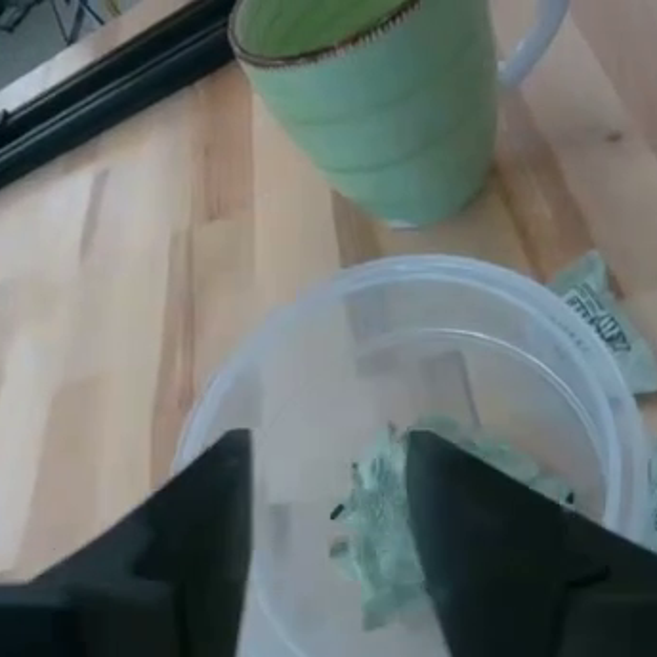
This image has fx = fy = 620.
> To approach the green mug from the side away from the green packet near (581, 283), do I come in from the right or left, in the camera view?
left
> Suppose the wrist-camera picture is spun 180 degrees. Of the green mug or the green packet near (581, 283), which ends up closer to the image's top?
the green packet
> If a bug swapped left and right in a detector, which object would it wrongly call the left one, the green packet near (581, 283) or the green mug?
the green packet
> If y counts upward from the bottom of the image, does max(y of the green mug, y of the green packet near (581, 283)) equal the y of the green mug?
yes
